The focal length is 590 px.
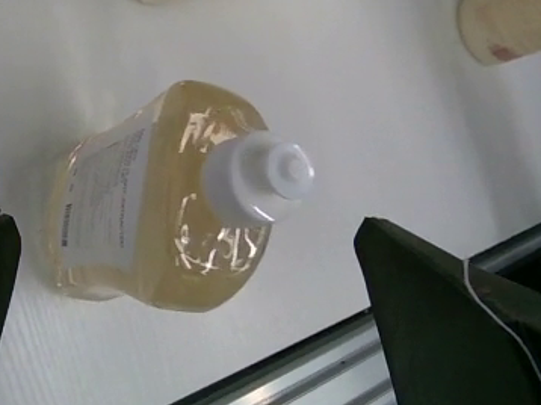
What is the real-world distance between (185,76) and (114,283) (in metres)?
0.18

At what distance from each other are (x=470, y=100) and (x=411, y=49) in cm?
8.3

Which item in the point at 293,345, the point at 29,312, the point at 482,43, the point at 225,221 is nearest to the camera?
the point at 225,221

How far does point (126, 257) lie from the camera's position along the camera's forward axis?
21.7 cm

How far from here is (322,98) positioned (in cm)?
45.0

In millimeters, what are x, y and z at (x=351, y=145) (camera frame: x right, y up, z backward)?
(61, 44, -462)

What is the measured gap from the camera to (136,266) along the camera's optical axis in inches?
8.38

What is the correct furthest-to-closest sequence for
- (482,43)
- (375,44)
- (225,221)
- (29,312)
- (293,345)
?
(482,43) → (375,44) → (293,345) → (29,312) → (225,221)

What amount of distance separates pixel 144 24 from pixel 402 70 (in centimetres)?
24.0

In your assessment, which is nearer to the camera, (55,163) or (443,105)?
(55,163)

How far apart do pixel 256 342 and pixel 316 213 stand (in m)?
0.10

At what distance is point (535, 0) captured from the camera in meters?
0.51

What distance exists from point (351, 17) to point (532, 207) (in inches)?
10.53

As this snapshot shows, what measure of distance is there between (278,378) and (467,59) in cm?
35.0

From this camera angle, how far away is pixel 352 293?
0.45m

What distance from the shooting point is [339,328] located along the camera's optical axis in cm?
43.8

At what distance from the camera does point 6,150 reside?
30.6 cm

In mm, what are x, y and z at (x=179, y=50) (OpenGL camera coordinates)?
(-60, 100, -378)

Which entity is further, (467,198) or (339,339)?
(467,198)

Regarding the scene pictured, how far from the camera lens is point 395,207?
0.48 meters

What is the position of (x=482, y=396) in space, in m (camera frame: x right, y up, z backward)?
(0.032, -0.029, -0.095)

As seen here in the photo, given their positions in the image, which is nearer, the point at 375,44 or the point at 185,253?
the point at 185,253

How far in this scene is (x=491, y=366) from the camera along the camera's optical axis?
0.302ft
